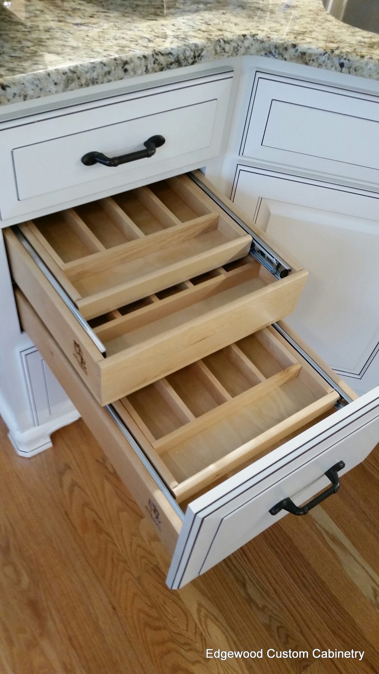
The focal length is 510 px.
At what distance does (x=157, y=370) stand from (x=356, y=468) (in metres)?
0.77

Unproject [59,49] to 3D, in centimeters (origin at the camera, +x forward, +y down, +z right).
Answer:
(66, -37, -17)

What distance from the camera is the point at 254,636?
3.20ft

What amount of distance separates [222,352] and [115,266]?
0.22 metres

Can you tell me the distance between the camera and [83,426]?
1252 millimetres

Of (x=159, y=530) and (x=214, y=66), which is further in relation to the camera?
(x=214, y=66)

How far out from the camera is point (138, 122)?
29.0 inches

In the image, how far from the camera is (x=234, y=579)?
104 cm

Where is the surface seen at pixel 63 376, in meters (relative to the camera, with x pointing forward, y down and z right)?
(0.78, 0.06, -0.19)

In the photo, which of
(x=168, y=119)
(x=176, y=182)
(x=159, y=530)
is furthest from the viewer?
(x=176, y=182)

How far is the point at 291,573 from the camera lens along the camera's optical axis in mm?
1060

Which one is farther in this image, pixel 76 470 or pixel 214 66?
pixel 76 470

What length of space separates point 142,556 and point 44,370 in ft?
1.41

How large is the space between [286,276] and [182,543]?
0.39 metres

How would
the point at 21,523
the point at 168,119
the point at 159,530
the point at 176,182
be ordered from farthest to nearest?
the point at 21,523 > the point at 176,182 > the point at 168,119 > the point at 159,530

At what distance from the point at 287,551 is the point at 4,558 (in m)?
0.58

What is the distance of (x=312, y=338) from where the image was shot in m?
1.18

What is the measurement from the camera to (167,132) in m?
0.78

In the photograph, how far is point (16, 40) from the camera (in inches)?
26.0

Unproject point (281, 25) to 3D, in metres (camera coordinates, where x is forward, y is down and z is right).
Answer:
(0.78, -0.48, 0.14)

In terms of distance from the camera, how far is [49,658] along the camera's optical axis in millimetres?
922

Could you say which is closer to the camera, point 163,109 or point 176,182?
point 163,109

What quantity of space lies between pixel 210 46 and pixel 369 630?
1.07 meters
